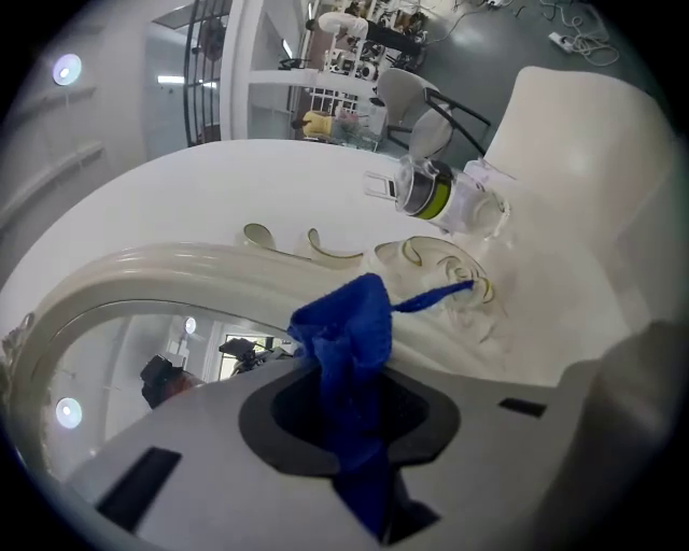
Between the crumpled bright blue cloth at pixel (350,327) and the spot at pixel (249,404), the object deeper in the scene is the crumpled bright blue cloth at pixel (350,327).
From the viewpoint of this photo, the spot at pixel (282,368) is 0.06 meters away.
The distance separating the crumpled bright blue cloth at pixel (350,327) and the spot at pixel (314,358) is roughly 0.02 meters.
